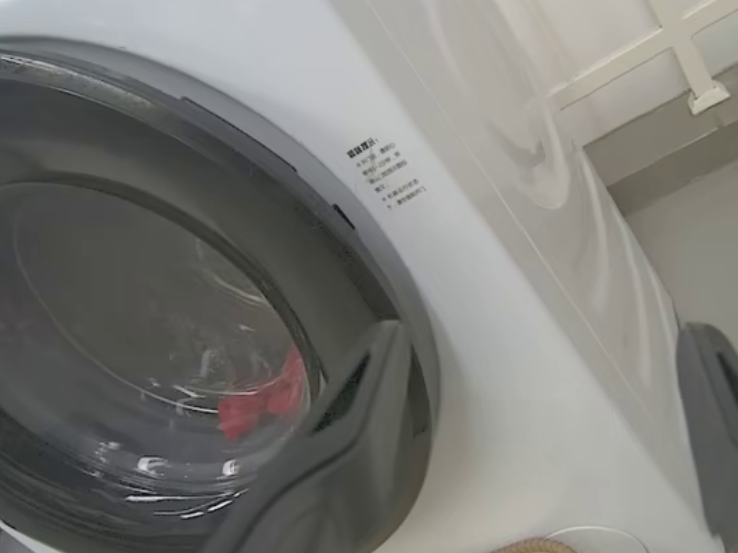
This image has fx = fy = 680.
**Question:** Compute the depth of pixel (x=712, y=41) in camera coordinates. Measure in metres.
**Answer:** 1.127 metres.

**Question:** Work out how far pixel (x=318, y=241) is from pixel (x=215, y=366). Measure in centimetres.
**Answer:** 28.8 centimetres.

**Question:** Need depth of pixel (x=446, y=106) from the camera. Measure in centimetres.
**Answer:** 44.0 centimetres.

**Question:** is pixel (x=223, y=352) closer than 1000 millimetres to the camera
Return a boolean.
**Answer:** True

